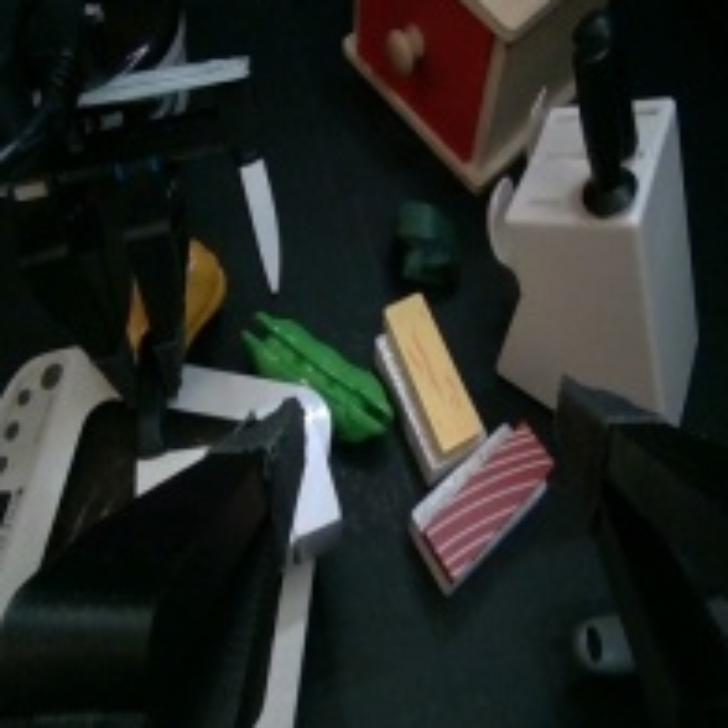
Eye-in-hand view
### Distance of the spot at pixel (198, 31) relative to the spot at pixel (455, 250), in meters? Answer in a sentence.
A straight line from the spot at pixel (455, 250) to the spot at pixel (198, 31) would be 0.259 meters long.

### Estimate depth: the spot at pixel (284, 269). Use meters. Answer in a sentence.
Along the camera's viewing axis, the spot at pixel (284, 269) is 0.390 meters out.

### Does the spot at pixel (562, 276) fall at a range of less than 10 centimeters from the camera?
No

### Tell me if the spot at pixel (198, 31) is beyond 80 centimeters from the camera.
No

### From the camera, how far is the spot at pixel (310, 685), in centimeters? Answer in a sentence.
The spot at pixel (310, 685) appears at a camera distance of 29.6 centimeters.

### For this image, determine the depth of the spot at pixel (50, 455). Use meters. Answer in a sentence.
The depth of the spot at pixel (50, 455) is 0.310 meters.

